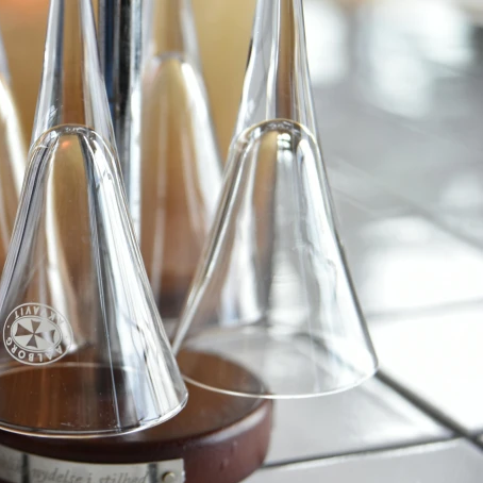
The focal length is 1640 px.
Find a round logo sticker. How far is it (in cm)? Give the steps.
Pixel: (36, 334)
Edges: (3, 329), (71, 340)
Size in the image = √((71 − 3)² + (340 − 329)²) = 69 px
Actual size ≈ 2.0 cm
Distance from the camera = focal length × actual size / size in the image = 1640 × 2.0 / 69 = 47.5 cm
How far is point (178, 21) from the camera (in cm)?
54.1
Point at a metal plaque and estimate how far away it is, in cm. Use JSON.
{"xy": [72, 472], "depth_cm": 49.3}
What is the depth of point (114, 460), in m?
0.489
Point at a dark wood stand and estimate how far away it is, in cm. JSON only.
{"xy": [184, 436], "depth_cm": 49.2}
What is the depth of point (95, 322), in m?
0.469
